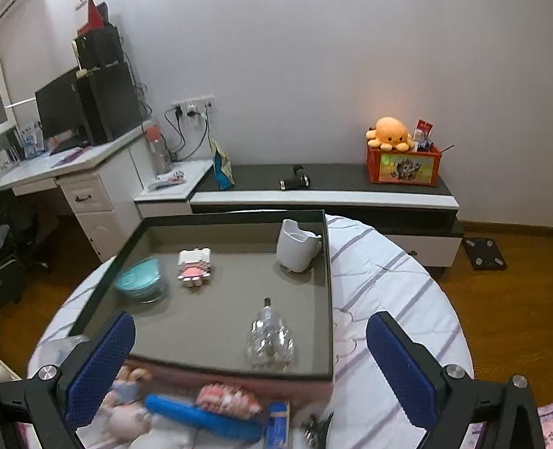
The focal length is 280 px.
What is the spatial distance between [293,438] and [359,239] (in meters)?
0.28

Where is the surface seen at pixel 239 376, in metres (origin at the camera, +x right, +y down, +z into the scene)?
(-0.028, 0.124, 0.200)

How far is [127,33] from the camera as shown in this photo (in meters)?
1.06

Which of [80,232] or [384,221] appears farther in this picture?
[80,232]

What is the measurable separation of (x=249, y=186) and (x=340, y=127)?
0.53 meters

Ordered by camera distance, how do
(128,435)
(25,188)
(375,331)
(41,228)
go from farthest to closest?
(41,228), (25,188), (128,435), (375,331)

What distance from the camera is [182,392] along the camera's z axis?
23.0cm

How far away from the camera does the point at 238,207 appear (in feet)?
3.81

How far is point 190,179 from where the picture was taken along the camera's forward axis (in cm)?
128.9

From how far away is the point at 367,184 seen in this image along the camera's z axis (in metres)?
1.17

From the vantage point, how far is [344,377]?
0.24 m

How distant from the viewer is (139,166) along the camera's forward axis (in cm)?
125.3

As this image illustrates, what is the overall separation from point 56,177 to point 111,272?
1.12m

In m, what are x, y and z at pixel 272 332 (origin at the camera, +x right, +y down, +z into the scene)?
(-0.003, 0.109, 0.265)

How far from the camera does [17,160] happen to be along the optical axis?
152.8cm

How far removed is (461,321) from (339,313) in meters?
1.05

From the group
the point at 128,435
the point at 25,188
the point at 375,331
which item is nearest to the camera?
the point at 375,331

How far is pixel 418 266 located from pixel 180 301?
32.5 centimetres

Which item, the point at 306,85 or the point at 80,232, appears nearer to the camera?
the point at 306,85

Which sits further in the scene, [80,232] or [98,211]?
[80,232]

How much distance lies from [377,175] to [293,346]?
41.08 inches

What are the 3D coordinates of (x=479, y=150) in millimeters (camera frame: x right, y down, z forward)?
(1107, -405, 1163)

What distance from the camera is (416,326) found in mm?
270
